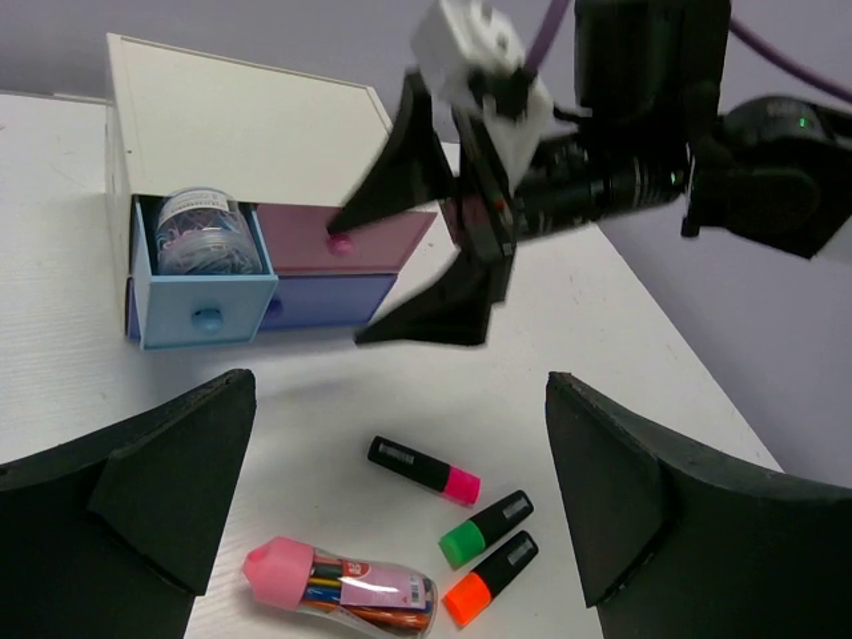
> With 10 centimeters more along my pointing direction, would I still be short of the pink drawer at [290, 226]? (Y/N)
Y
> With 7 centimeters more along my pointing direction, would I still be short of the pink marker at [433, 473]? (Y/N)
Y
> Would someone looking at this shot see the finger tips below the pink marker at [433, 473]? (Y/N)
N
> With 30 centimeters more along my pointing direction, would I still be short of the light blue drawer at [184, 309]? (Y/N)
N
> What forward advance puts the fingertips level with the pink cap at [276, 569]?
~0.9 centimeters
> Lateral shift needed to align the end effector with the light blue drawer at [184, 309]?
13.8 centimeters left
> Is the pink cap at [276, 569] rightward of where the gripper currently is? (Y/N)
N
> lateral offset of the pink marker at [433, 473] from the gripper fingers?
2.0 centimeters right
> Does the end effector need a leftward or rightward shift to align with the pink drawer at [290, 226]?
left
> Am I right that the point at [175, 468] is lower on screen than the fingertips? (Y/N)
Y
